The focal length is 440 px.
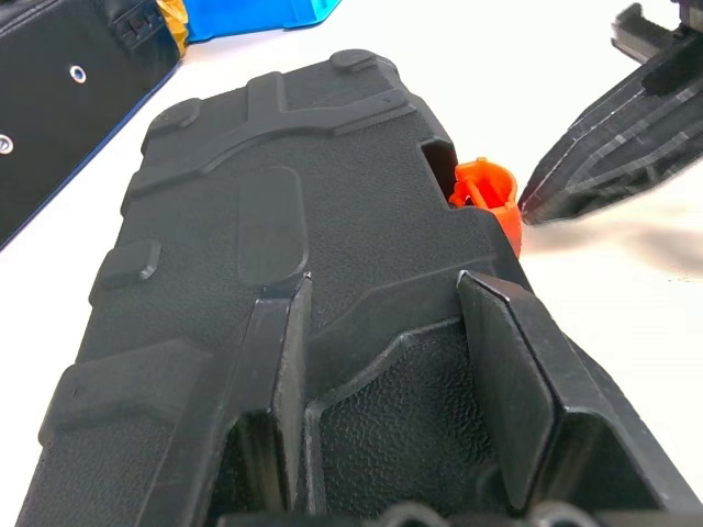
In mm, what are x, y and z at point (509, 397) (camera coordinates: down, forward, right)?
(21, 69, 25)

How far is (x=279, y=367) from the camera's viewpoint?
0.206 feet

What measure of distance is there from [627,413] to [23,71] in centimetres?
40.7

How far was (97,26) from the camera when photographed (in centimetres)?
37.1

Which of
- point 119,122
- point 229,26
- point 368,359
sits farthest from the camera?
point 229,26

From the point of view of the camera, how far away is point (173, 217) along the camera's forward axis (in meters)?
0.15

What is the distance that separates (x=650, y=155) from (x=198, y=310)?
136 mm

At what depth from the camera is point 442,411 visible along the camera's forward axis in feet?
0.28

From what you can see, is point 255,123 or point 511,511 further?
point 255,123

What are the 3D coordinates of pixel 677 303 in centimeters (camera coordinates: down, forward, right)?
(1.3, 15.0, 11.4)

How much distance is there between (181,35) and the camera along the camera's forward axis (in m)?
0.47

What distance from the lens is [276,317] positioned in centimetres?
7.3

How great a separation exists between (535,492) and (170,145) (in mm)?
179

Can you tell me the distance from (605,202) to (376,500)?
11.9 centimetres

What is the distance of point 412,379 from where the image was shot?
9.0 centimetres

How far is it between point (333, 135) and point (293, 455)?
111 mm

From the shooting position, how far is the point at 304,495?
78 mm

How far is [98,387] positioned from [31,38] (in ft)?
1.10

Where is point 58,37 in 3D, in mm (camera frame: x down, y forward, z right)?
(-181, 337, -230)

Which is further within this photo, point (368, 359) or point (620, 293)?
point (620, 293)

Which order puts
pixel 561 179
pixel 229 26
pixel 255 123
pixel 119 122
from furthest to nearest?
pixel 229 26
pixel 119 122
pixel 255 123
pixel 561 179

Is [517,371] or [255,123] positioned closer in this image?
[517,371]

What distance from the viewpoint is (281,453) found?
0.06 meters
